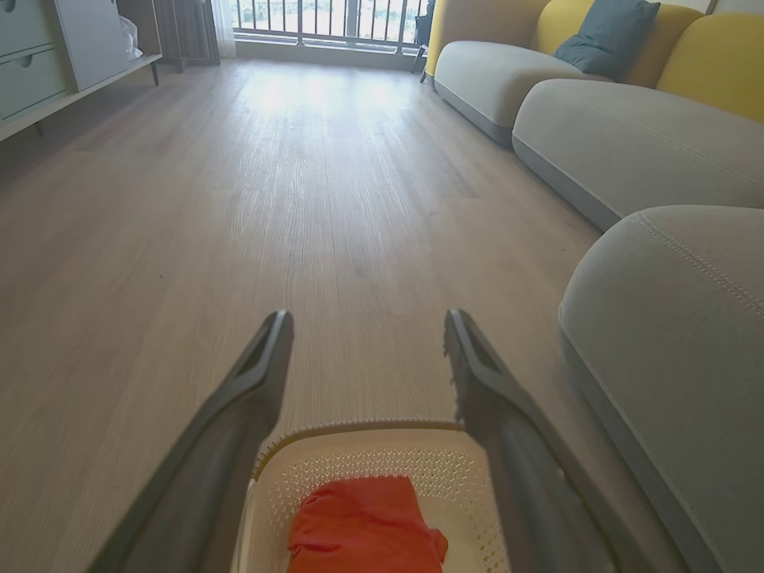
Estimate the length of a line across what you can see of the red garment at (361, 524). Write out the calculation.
Real size ≈ 16.0 cm
Edges: (291, 524), (426, 524)
Size in pixels = 426 - 291 = 135 px
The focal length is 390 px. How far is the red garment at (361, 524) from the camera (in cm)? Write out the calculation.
Depth = focal length × real size / size in pixels = 390 × 16.0 / 135 = 46.2 cm
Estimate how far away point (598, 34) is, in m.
1.662
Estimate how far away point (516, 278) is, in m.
0.973
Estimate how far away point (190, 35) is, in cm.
243.4
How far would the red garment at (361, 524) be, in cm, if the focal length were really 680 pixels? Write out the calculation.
Depth = focal length × real size / size in pixels = 680 × 16.0 / 135 = 80.6 cm
